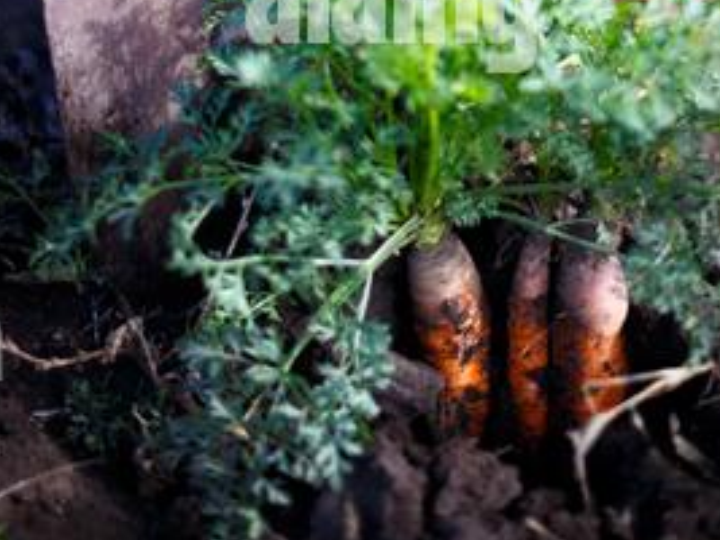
- gripper opening for the bunch of carrot at (535, 333): 4.4 in
- gripper opening for the carrot at (454, 330): 1.4 in
- the bunch of carrot at (535, 333) ↔ the carrot at (454, 330) distance: 1.7 in
